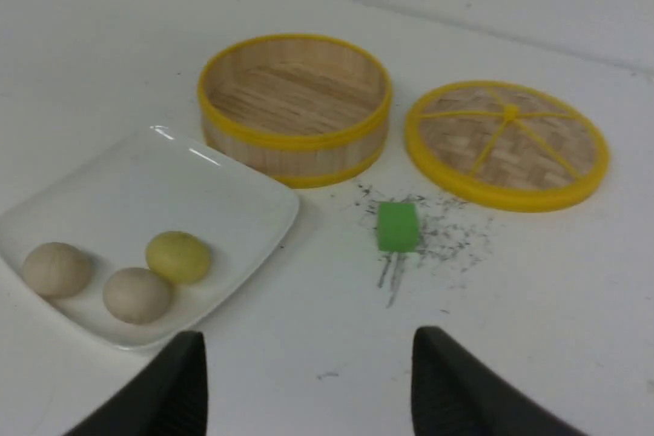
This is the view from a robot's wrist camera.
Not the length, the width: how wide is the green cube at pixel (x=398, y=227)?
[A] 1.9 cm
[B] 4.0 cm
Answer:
B
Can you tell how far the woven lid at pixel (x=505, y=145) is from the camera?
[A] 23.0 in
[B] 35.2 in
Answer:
A
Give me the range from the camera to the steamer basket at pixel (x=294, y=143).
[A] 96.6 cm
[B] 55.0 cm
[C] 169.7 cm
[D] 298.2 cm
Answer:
B
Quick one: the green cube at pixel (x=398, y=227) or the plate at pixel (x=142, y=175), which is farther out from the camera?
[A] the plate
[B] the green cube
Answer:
A
